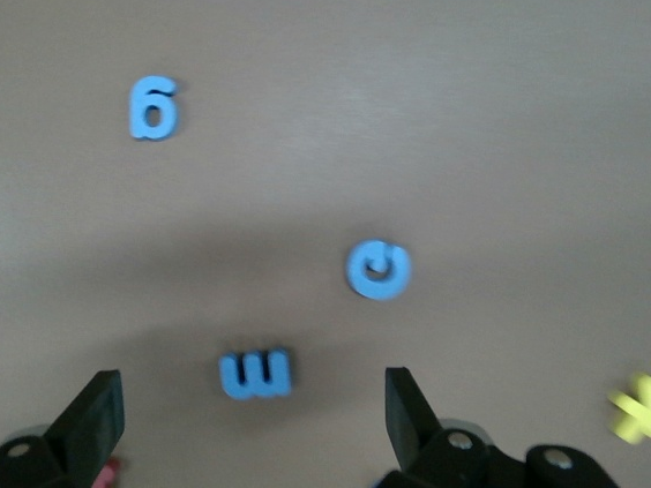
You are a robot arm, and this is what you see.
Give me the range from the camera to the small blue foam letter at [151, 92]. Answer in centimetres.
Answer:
23.0 cm.
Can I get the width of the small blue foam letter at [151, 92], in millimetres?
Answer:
24 mm.
